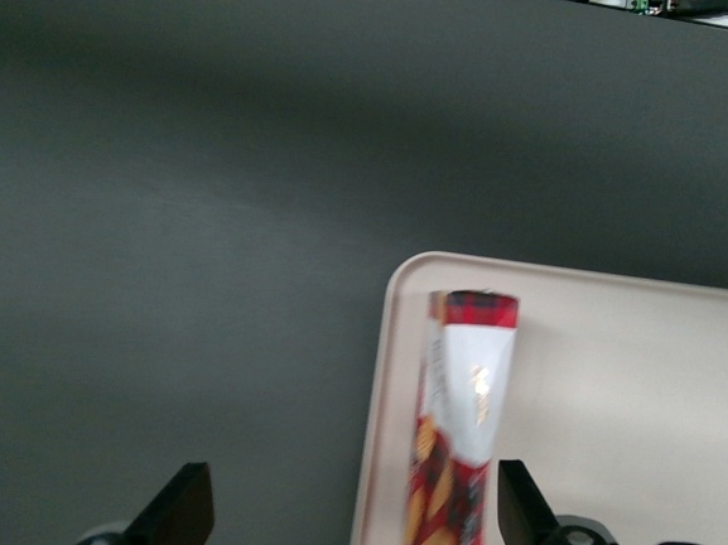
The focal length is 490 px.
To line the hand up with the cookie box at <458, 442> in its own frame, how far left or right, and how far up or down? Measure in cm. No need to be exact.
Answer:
5 centimeters to the right / 4 centimeters down
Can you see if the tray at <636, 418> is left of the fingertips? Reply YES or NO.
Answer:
NO
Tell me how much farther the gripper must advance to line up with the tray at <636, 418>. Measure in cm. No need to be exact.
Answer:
About 19 centimeters
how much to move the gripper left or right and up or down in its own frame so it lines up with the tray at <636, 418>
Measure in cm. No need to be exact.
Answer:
20 centimeters to the right / 6 centimeters down
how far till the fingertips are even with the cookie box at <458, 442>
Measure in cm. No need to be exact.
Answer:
About 10 centimeters
